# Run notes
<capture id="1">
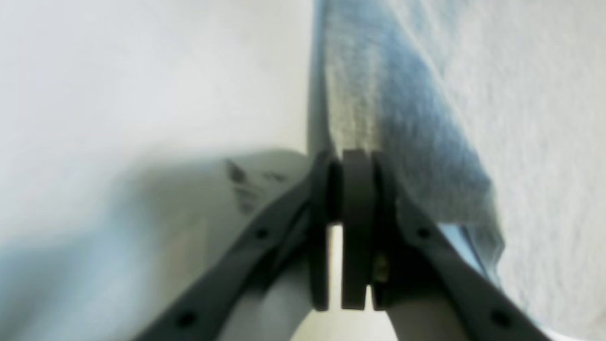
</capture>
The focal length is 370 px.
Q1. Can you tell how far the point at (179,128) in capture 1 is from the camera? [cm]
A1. 10.1

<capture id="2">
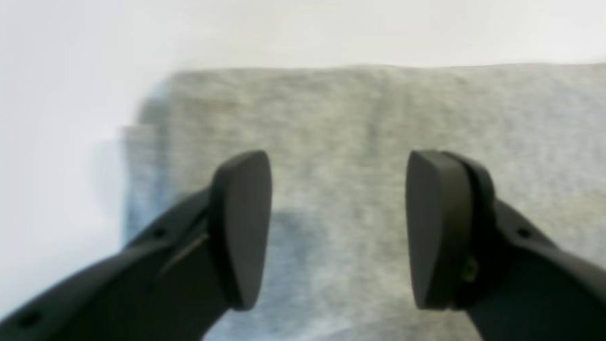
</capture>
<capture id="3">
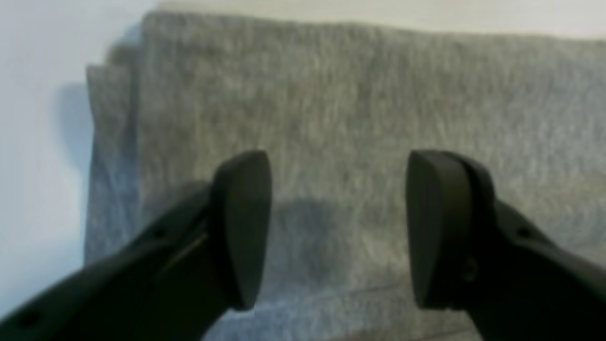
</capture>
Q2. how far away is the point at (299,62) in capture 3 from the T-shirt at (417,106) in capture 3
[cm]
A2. 4.6

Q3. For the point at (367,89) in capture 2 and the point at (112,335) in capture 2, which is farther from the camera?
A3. point at (367,89) in capture 2

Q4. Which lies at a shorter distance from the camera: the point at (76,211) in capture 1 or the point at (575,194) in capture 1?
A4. point at (76,211) in capture 1

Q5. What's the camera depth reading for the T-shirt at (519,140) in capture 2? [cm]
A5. 14.4

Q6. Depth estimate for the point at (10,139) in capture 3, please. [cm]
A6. 12.6

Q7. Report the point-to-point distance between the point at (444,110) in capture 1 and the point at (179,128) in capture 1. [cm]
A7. 10.5

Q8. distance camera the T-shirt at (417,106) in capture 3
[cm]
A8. 13.6

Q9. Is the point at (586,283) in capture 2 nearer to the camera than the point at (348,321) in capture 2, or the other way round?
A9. point at (586,283) in capture 2

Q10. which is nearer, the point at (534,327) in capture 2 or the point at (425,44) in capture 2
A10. point at (534,327) in capture 2

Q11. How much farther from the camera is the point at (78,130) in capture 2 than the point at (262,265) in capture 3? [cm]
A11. 3.9

